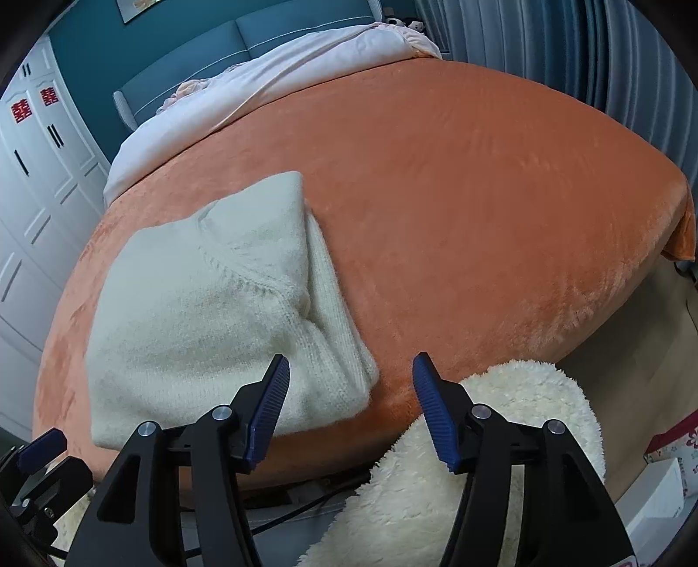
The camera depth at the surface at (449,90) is 522 mm.
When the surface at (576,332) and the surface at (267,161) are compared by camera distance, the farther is the surface at (267,161).
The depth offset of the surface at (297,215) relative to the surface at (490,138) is -125 mm.
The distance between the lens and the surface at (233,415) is 74 mm.
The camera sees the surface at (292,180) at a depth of 239 mm.
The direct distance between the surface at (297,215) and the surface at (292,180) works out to 59 mm.
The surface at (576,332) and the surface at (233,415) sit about 255 mm from each other.
